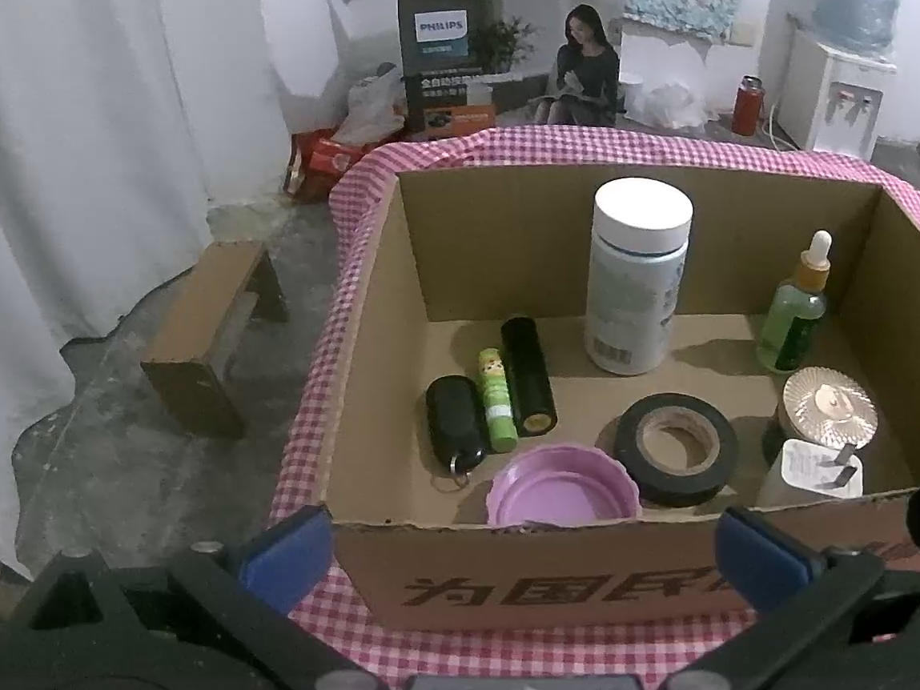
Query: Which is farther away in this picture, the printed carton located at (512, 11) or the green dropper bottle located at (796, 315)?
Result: The more distant is the printed carton.
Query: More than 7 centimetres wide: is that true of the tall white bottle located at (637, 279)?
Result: Nope
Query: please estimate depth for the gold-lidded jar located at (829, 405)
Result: That's 29.5 centimetres.
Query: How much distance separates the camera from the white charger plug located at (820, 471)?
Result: Approximately 26.8 centimetres.
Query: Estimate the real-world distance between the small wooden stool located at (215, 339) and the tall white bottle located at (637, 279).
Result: Close to 80.5 centimetres.
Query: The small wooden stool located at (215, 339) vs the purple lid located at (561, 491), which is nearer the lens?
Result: The closer one is the purple lid.
